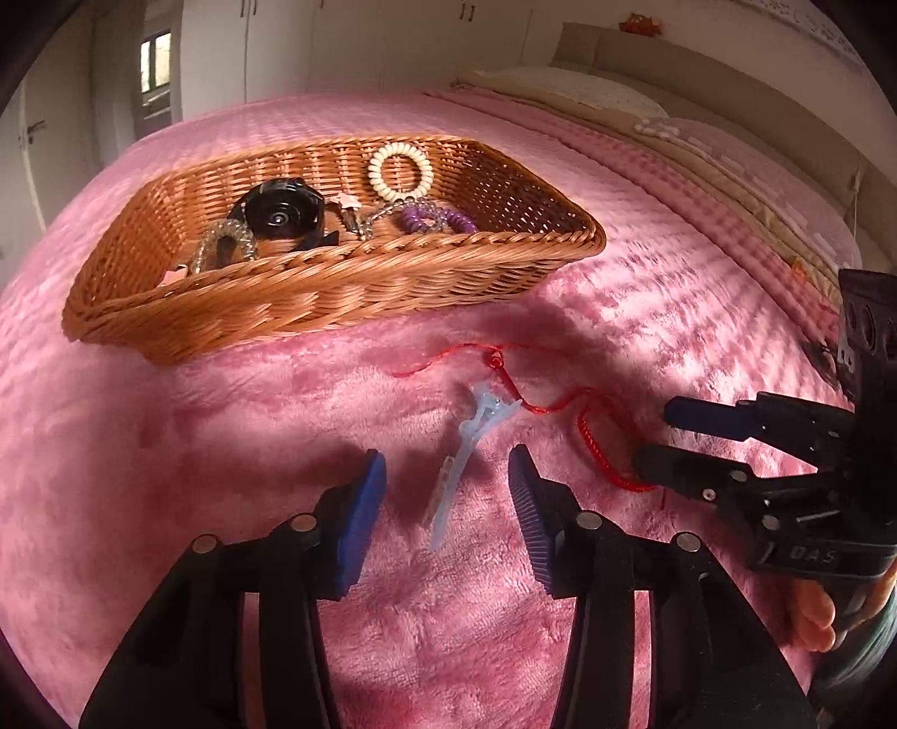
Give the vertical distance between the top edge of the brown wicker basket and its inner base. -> About 1.8 inches.
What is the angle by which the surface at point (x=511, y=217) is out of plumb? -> About 19°.
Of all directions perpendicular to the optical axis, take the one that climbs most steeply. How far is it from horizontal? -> About 41°.
